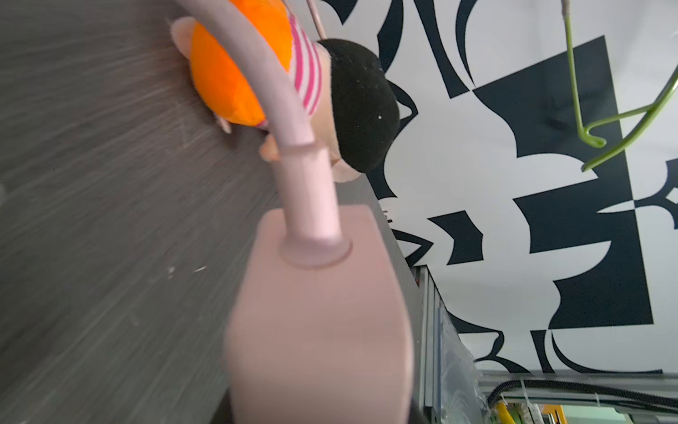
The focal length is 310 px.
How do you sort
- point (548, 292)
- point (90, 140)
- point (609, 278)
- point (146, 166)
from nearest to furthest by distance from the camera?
point (90, 140) → point (146, 166) → point (609, 278) → point (548, 292)

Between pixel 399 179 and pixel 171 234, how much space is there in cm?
37.5

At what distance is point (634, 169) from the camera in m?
0.393

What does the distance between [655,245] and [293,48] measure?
0.528 meters

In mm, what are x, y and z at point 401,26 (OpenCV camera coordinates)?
(76, -214, 367)

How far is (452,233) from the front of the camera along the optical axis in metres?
0.512

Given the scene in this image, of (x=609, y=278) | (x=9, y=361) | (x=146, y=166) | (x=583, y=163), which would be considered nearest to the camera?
(x=9, y=361)

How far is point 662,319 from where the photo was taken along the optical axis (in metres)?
0.497

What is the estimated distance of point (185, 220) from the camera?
0.550ft

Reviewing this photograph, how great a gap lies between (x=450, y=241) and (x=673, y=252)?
0.860 ft

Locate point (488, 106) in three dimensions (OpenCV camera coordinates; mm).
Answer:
(186, -125, 394)

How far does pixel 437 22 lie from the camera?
357mm

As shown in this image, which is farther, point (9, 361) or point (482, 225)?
point (482, 225)

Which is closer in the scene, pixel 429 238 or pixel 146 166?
pixel 146 166

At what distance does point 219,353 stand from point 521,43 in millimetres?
409

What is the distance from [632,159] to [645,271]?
16.8cm

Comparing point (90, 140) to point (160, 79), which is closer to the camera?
point (90, 140)

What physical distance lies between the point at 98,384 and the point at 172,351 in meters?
0.033

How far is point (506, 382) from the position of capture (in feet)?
2.100

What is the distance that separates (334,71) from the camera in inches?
8.49

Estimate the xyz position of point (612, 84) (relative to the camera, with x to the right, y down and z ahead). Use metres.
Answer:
(0.295, -0.131, 0.348)

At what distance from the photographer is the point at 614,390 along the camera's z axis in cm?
55.7

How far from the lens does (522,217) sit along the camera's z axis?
46.5 centimetres
